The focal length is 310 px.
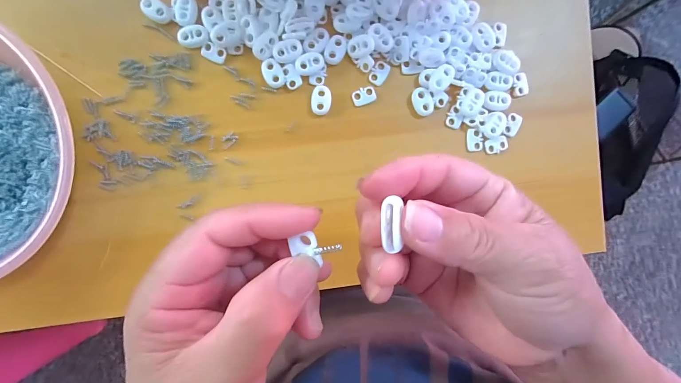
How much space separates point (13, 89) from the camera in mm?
212

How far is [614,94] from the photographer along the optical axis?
50.4cm

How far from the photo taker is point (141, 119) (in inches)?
9.18

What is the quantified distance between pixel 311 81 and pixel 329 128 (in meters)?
0.04

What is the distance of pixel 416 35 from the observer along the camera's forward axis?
23.4 cm

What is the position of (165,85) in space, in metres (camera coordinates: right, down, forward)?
(-0.133, -0.081, 0.233)

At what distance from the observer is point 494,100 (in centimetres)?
24.4

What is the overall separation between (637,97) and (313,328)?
726mm

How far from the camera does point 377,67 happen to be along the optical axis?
0.797 feet

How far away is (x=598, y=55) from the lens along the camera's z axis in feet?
1.80

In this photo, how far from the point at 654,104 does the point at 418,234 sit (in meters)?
0.65

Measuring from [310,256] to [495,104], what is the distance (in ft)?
0.68

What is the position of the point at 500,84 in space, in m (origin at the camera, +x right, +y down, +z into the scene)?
(0.127, -0.085, 0.244)

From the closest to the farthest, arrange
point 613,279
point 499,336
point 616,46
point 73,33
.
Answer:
point 499,336, point 73,33, point 616,46, point 613,279

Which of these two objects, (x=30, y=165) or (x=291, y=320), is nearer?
(x=291, y=320)

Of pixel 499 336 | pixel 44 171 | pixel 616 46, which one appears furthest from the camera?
pixel 616 46

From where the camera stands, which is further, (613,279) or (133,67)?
(613,279)

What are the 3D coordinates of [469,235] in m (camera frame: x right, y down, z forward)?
(0.048, 0.016, 0.114)

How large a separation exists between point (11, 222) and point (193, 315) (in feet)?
0.65

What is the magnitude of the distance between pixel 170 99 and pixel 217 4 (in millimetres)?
80

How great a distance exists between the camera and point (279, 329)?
0.366 ft

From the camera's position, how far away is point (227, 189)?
0.24 meters

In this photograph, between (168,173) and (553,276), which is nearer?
(553,276)
